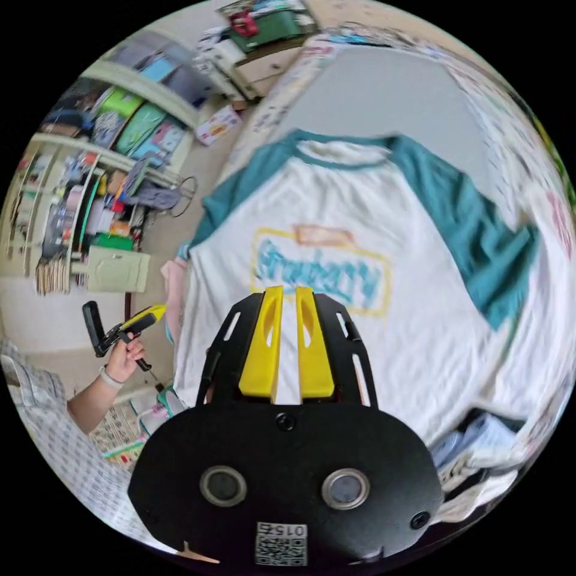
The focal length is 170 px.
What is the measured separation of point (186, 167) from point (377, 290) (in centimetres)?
207.8

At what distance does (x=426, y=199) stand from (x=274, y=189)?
254 millimetres

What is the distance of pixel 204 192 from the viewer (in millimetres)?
1124

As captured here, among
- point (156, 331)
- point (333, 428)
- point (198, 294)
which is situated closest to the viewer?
point (333, 428)

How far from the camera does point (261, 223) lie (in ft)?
0.916

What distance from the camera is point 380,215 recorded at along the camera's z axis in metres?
0.204

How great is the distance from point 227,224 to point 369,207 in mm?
262

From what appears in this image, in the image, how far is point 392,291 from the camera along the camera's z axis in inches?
7.94

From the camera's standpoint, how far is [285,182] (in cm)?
26.2

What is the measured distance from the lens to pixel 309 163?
0.241 metres

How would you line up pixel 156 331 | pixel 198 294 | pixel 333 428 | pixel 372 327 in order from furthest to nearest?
1. pixel 156 331
2. pixel 198 294
3. pixel 372 327
4. pixel 333 428

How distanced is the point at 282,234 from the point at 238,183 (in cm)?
17.3

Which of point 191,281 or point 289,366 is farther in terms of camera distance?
point 191,281

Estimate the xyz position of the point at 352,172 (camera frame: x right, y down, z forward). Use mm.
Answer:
(98, -189, 216)

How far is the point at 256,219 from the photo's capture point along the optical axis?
284 mm

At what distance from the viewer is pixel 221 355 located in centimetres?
7.1

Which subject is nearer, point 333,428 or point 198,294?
point 333,428

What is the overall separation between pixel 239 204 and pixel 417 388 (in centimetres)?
44.0

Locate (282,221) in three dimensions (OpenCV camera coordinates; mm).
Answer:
(-12, -117, 264)

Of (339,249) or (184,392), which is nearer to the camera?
(339,249)

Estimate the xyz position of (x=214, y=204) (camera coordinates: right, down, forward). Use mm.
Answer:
(-174, -203, 334)

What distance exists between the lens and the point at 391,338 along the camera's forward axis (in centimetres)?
20.1

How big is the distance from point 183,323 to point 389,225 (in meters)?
0.474
